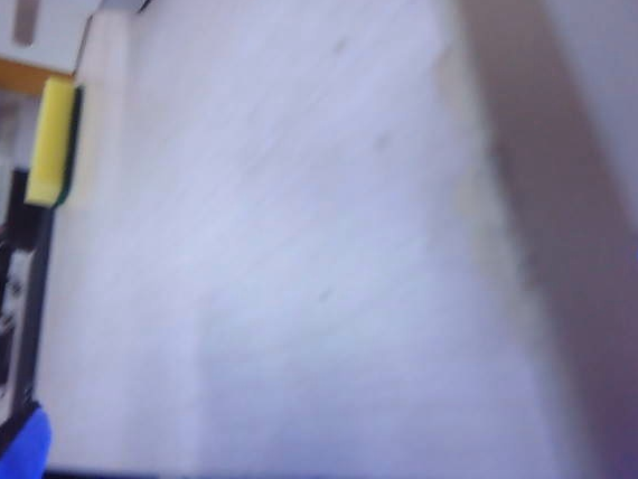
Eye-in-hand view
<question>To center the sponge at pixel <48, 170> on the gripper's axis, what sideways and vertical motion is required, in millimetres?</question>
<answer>Move the gripper 210 mm left and 125 mm down.</answer>
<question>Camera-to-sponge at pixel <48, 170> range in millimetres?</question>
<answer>Maybe 449 mm.</answer>
